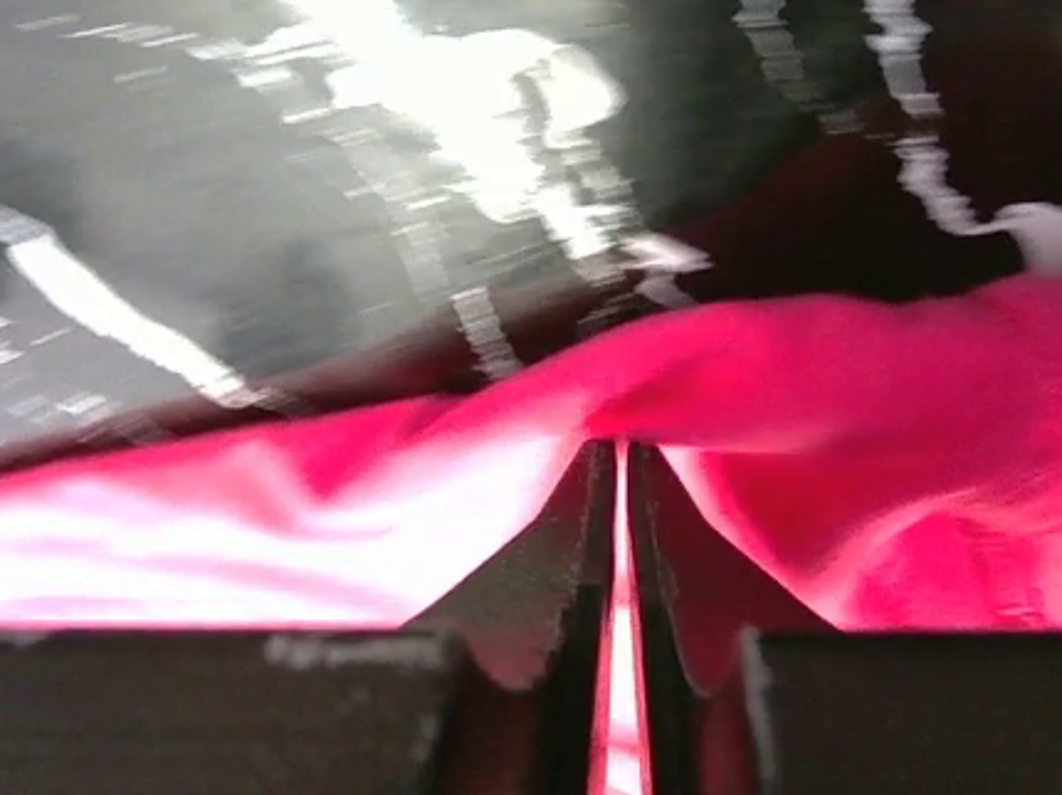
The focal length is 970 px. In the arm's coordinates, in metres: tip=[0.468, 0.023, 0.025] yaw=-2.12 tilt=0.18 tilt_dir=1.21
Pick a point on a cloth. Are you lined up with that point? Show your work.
Cloth: pixel (924, 460)
Where the gripper would land: (633, 387)
Gap right in the image ≈ 0.042 m
Gap up in the image ≈ 0.018 m (measured parallel to the ground, though from here the point appears below the landing spot)
Image right, in the arm's axes = (cos(yaw), sin(yaw)) = (cos(-2.12), sin(-2.12)) = (-0.522, -0.853)
Image up, in the arm's axes = (-sin(yaw), cos(yaw)) = (0.853, -0.522)
Move = gap right × image right + gap up × image up = 0.042 × (-0.522, -0.853) + 0.018 × (0.853, -0.522) = (-0.007, -0.045) m
Goal = tip + move = (0.468, 0.023) + (-0.007, -0.045) = (0.461, -0.022) m
Length of the move = √((-0.007)² + (-0.045)²) = 0.046 m
Lined up (within 0.02 m)? 0.046 ≥ 0.02, so no
